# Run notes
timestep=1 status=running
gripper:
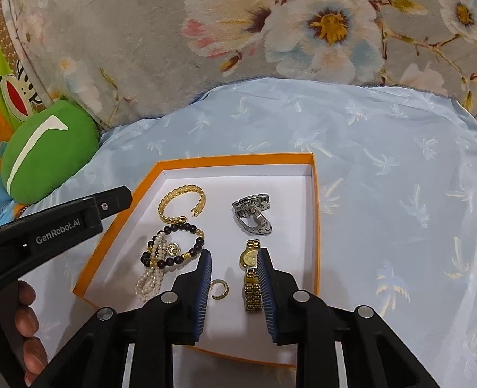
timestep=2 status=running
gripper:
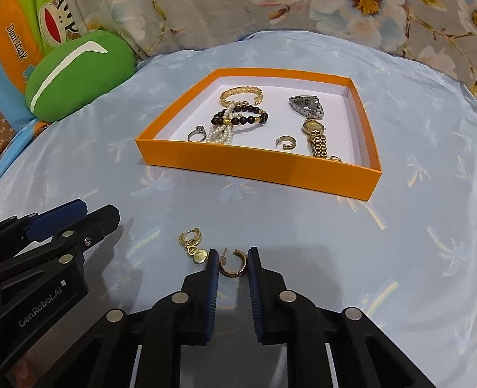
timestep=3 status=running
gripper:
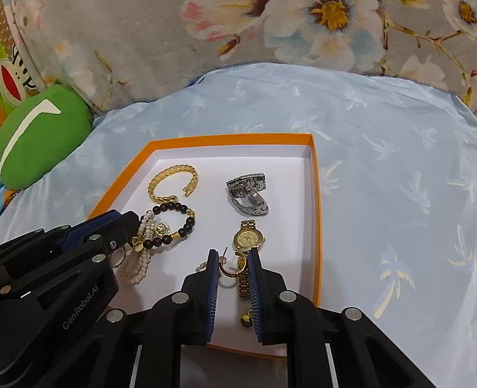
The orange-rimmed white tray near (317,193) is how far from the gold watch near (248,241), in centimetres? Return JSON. {"value_cm": 6.4}
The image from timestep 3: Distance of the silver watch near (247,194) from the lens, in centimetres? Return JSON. {"value_cm": 19.4}
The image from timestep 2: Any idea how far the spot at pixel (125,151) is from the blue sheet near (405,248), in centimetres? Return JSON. {"value_cm": 28.9}
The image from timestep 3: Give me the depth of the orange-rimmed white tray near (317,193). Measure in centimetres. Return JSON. {"value_cm": 15.7}
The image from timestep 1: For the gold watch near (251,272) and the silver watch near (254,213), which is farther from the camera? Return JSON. {"value": "silver watch"}
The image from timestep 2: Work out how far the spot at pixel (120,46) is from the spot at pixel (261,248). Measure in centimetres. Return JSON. {"value_cm": 65.1}
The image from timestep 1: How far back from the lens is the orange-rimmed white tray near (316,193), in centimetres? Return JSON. {"value_cm": 18.7}
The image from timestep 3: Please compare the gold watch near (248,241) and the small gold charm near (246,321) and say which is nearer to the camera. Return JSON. {"value": "small gold charm"}
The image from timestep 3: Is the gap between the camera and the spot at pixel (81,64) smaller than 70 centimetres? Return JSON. {"value": true}
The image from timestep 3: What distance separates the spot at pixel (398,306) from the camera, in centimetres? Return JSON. {"value_cm": 10.3}
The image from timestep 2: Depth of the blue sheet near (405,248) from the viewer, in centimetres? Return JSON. {"value_cm": 11.5}
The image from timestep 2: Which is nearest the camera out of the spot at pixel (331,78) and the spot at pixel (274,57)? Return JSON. {"value": "spot at pixel (331,78)"}
